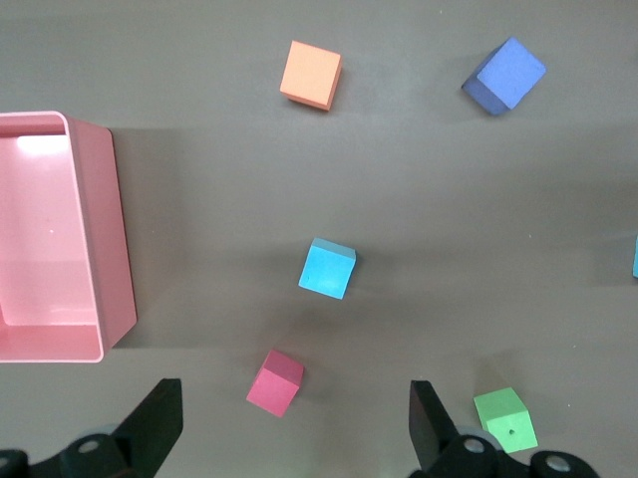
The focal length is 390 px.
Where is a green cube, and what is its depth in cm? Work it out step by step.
Location: (503, 415)
Edges: (483, 428), (528, 414)
Apparent span = √((528 − 483)² + (428 − 414)²) = 47 px
Physical span ≈ 6.4 cm
Distance = focal length × physical span / apparent span = 390 × 6.4 / 47 = 53.1 cm
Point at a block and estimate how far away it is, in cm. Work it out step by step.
Location: (510, 70)
Edges: (485, 60), (523, 95)
Apparent span = √((523 − 485)² + (95 − 60)²) = 52 px
Physical span ≈ 6.1 cm
Distance = focal length × physical span / apparent span = 390 × 6.1 / 52 = 45.8 cm
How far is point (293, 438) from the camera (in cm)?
62.4
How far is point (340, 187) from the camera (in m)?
0.546
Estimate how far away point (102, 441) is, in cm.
10.6
